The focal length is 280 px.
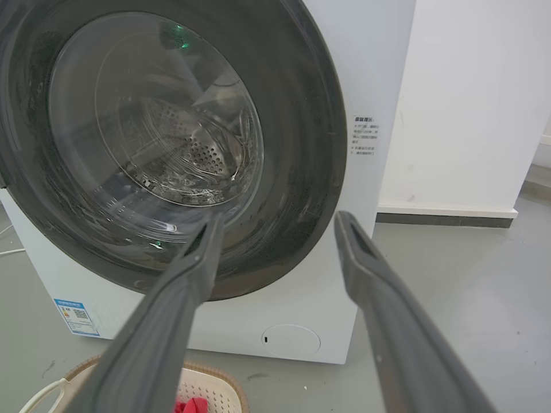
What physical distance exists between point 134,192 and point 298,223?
29.2 cm

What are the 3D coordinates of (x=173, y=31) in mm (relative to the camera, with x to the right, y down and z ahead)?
(-119, -204, 321)

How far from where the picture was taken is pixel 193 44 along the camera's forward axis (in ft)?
1.081

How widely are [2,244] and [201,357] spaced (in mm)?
952

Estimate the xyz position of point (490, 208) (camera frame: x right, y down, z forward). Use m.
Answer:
(0.763, 0.007, 0.993)

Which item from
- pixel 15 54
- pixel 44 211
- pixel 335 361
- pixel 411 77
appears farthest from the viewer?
pixel 411 77

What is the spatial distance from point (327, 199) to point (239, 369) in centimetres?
46.4

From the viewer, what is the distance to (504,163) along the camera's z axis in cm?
90.5

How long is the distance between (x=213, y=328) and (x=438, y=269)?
0.696m

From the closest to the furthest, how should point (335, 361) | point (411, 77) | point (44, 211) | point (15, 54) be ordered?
1. point (15, 54)
2. point (44, 211)
3. point (335, 361)
4. point (411, 77)

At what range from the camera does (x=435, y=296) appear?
30.46 inches

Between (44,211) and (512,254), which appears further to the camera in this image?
(512,254)

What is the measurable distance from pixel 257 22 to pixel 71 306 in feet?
2.152

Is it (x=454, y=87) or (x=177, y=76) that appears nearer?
(x=177, y=76)

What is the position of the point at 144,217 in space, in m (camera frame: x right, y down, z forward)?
(-0.222, 0.019, 0.475)

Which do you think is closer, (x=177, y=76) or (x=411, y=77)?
(x=177, y=76)

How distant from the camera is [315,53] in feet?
0.875

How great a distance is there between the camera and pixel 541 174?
1.275m

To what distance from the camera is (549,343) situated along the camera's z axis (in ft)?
2.090

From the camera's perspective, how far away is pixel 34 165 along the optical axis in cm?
40.0

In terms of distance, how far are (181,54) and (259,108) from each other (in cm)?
12.5

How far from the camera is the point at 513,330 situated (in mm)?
674

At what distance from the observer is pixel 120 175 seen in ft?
1.518
